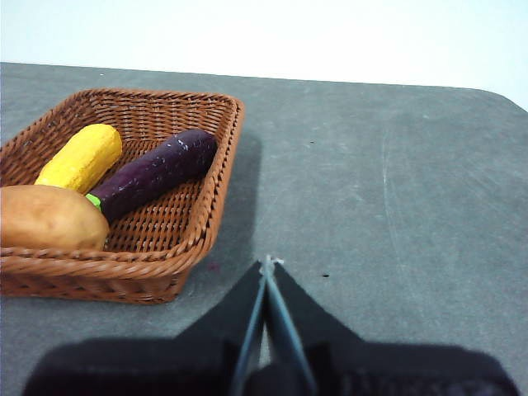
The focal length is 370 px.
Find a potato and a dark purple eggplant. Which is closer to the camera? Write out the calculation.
Potato: pixel (49, 218), depth ≈ 23.3 cm
Dark purple eggplant: pixel (153, 173), depth ≈ 32.8 cm
Depths: 23.3 < 32.8
Closer to the camera: potato
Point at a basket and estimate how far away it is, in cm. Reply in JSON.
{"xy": [194, 235], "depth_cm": 22.6}
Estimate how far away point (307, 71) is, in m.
0.71
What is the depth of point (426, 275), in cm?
30.1
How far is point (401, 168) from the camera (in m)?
0.45
